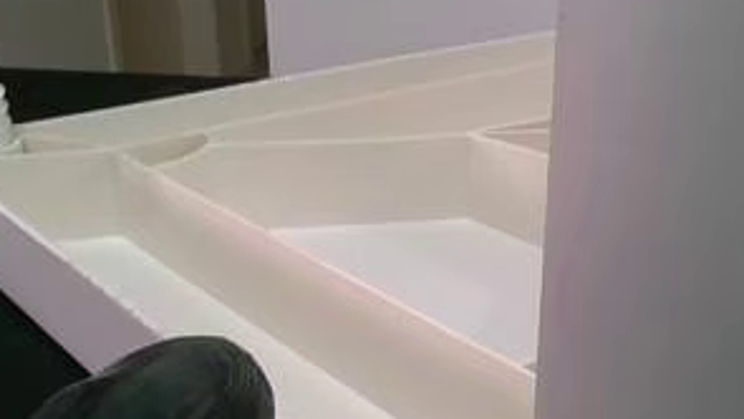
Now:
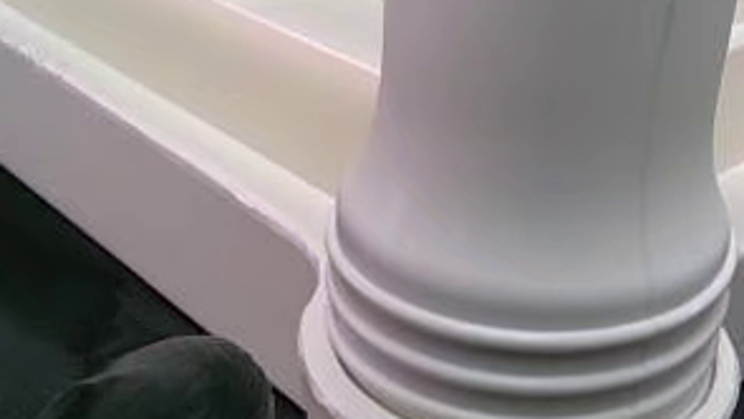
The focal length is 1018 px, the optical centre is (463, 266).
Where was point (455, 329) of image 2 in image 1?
out of view
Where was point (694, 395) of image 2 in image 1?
out of view
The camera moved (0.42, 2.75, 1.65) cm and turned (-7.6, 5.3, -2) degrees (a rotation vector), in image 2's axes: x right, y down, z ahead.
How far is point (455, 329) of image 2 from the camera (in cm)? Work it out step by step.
Same point in image 1: out of view, so can't triangulate
Depth ≈ 9.5 cm
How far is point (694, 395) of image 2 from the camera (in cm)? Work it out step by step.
Same point in image 1: out of view, so can't triangulate
Depth ≈ 10.7 cm
